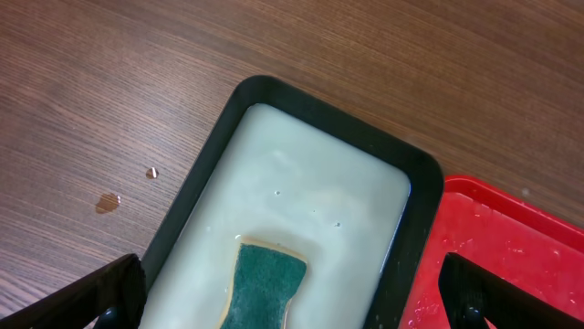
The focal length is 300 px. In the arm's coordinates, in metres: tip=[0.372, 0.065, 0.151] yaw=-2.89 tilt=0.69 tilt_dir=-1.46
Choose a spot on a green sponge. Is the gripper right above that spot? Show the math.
Green sponge: pixel (270, 268)
Spot straight below the gripper: (268, 247)
Offset right in the picture ≈ 0.003 m
Offset up in the picture ≈ -0.017 m
Picture right, in the arm's axes = (cos(yaw), sin(yaw)) = (cos(-2.89), sin(-2.89)) = (-0.969, -0.249)
Picture up, in the arm's axes = (-sin(yaw), cos(yaw)) = (0.249, -0.969)
Move = offset right × picture right + offset up × picture up = 0.003 × (-0.969, -0.249) + (-0.017) × (0.249, -0.969) = (-0.007, 0.016) m
Target = tip + move = (0.372, 0.065) + (-0.007, 0.016) = (0.365, 0.081) m
Length of the move = √((-0.007)² + 0.016²) = 0.017 m
Lined up (within 0.02 m)? 0.017 < 0.02, so yes
